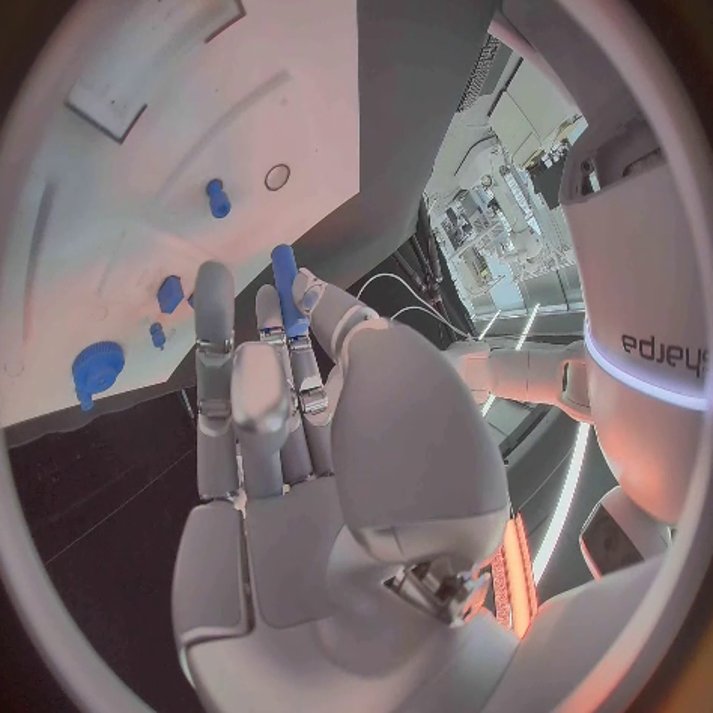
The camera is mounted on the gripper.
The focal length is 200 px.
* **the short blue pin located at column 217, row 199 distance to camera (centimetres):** 9.7
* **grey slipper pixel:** Can't see any grey slipper
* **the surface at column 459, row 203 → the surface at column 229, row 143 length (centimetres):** 375.5
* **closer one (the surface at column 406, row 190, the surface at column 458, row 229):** surface at column 406, row 190
